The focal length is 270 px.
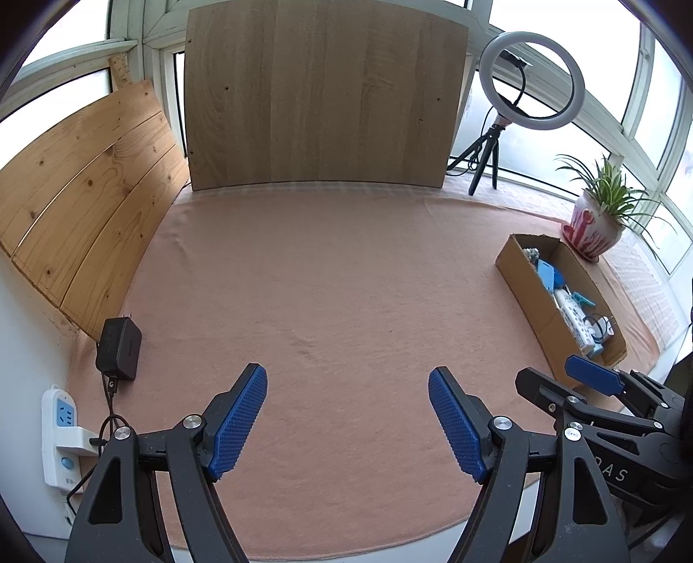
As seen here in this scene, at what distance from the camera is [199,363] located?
0.828 ft

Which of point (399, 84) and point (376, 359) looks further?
point (399, 84)

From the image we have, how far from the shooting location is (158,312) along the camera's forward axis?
11.11 inches

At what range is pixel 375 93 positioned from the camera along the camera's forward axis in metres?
0.404

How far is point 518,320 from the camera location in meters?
0.337

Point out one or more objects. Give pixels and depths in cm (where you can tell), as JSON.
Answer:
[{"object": "pink cloth", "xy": [338, 281], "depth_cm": 34.5}, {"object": "white power strip", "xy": [60, 437]}, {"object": "black adapter", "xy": [118, 348]}]

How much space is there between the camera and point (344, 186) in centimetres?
50.8

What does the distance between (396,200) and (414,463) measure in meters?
0.442

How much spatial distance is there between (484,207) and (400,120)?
0.270 m

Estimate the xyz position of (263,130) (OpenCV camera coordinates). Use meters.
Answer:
(-0.160, -0.313, 0.421)

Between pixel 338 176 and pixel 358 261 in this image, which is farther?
pixel 338 176

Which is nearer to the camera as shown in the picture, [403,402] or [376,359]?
[403,402]

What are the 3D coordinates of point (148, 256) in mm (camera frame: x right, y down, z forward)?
(-319, -61, 338)

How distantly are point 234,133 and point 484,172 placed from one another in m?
0.691

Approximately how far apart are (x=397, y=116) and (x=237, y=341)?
0.493 metres

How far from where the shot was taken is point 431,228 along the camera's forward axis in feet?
1.464

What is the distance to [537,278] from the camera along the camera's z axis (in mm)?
312

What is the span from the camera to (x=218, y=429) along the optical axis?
6.6cm
